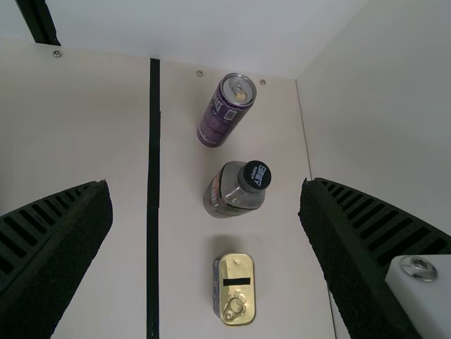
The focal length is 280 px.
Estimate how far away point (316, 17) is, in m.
0.474
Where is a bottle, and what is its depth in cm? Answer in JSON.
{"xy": [235, 191], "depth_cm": 36.0}
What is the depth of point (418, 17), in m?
0.366
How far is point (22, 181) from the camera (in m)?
0.409
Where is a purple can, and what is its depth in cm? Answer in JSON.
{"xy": [235, 93], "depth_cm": 38.9}
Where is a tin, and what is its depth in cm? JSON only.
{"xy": [234, 286], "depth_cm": 41.0}
